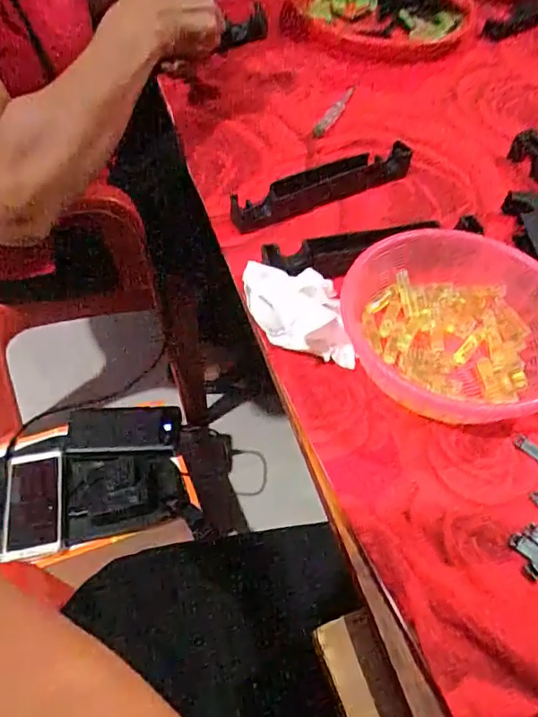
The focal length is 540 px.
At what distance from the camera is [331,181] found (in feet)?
1.68

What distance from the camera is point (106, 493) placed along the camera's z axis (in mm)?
705

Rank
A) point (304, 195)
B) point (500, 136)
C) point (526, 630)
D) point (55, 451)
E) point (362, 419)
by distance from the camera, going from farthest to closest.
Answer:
point (55, 451)
point (500, 136)
point (304, 195)
point (362, 419)
point (526, 630)

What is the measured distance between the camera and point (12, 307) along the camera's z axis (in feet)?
2.18

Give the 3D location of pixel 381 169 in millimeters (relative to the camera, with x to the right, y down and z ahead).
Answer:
(113, -189, 540)

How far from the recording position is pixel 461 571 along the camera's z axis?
32.7cm

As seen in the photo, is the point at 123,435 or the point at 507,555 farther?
the point at 123,435

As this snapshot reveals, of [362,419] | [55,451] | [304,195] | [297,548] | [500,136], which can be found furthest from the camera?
[55,451]

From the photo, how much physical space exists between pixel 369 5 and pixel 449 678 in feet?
2.89

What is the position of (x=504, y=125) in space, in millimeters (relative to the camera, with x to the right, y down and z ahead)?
(289, -287, 662)

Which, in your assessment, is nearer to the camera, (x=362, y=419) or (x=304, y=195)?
(x=362, y=419)

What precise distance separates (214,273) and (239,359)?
0.624 ft

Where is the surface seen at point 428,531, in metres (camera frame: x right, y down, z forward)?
(0.100, 0.109, 0.340)

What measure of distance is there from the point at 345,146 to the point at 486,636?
1.602ft

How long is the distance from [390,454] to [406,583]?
3.25 inches

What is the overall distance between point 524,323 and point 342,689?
0.30m

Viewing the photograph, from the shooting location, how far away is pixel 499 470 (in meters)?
0.37

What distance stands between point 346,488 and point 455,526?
0.238 ft

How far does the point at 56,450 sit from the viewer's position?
73.6 centimetres

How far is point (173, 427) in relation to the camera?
2.446 ft

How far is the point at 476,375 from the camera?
411 mm

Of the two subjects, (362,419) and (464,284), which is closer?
(362,419)

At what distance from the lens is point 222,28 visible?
557mm
